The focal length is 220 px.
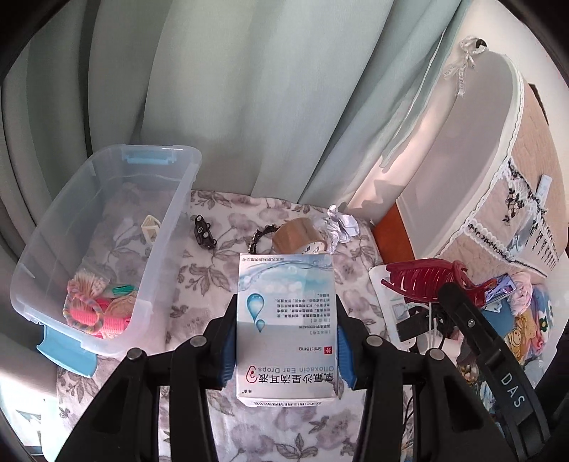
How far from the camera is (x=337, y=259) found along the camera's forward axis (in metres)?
0.44

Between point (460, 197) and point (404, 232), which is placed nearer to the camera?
point (460, 197)

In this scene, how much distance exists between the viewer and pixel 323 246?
14.00 inches

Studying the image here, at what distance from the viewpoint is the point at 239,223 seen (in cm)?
43.2

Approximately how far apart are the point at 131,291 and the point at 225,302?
15.0 cm

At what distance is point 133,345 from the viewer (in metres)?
0.12

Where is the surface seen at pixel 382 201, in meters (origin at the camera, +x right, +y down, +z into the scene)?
(0.256, -0.109, 0.510)

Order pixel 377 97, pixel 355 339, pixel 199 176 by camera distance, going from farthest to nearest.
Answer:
pixel 199 176, pixel 377 97, pixel 355 339

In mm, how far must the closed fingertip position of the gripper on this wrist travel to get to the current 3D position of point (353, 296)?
300

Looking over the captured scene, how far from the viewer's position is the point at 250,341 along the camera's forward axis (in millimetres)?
88

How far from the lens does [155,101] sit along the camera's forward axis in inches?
10.42

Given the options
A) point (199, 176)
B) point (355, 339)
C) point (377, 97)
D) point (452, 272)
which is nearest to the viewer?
point (355, 339)

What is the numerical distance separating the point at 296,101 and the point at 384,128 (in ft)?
0.57

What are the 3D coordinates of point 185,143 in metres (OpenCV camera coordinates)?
(-0.176, -0.184, 0.337)

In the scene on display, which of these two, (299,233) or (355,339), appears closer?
(355,339)

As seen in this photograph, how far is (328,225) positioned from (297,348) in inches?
13.47

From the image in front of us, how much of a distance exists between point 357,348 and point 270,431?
0.26 meters

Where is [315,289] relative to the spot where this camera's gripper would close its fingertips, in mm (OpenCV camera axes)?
(15, -15, -35)

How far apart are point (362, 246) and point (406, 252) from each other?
108mm

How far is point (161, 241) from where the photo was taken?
0.18 m

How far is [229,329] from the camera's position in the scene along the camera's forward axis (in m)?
0.09

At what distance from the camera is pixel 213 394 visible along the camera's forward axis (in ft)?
0.76

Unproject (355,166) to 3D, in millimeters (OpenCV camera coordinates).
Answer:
(149, -160, 409)

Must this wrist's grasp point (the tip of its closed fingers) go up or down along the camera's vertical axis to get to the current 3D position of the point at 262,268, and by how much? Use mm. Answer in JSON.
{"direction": "up", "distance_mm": 24}

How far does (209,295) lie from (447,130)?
0.53 m

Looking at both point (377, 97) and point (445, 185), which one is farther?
point (445, 185)

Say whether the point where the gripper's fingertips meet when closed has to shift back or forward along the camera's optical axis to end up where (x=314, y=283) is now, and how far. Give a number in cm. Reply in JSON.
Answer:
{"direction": "back", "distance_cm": 3.4}
